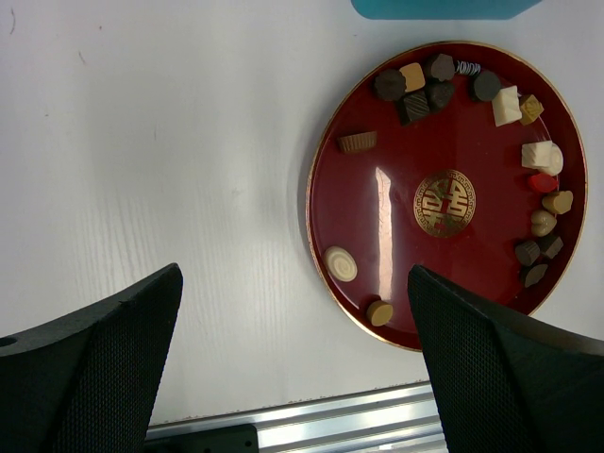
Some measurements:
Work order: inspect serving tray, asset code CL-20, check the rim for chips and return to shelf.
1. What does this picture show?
A view from above of a round red tray with a gold emblem, holding small brown, cream and dark pieces that look like chocolates, on a white surface with two dark gripper fingers in the foreground.
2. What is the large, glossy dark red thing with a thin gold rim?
A tray or plate
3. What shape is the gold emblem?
The gold emblem is round.
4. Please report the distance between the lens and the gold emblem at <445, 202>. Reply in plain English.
Roughly 37.8 cm.
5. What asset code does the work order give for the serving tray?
CL-20
